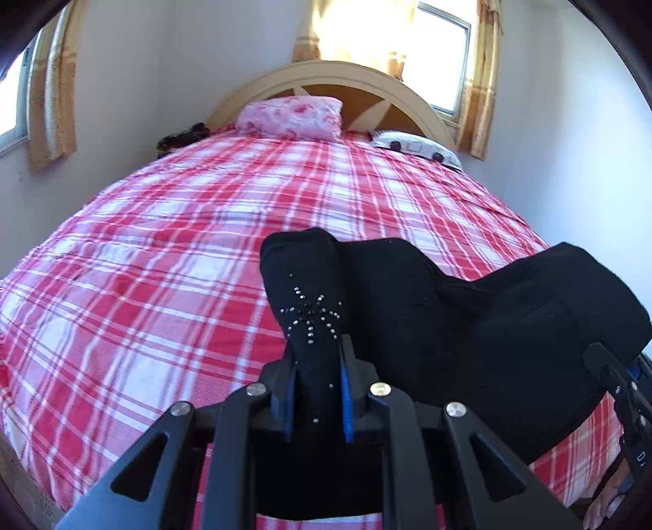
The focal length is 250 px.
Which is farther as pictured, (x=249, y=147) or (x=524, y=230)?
(x=249, y=147)

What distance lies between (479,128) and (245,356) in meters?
2.039

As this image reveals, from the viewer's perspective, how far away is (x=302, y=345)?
4.06 inches

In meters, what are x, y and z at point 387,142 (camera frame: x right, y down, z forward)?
(0.394, -0.784, 1.253)

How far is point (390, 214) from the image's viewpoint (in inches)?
19.80

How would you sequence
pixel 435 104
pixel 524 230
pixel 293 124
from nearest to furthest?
pixel 524 230, pixel 293 124, pixel 435 104

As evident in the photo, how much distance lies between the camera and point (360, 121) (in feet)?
4.819

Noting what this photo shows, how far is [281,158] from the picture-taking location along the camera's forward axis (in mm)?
777

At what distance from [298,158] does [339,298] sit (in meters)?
0.796

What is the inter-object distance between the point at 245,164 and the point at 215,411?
0.732 m

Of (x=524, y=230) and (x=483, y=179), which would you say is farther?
(x=483, y=179)

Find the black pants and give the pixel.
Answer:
[428,305]

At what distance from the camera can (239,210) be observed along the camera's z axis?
41.2 centimetres

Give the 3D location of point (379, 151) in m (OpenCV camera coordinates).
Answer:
(0.310, -0.659, 1.145)

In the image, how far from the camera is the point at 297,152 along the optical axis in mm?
859

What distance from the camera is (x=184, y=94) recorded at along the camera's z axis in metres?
1.289

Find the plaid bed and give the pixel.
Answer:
[163,253]

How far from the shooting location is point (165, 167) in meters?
0.629

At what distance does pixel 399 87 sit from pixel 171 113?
169.2cm
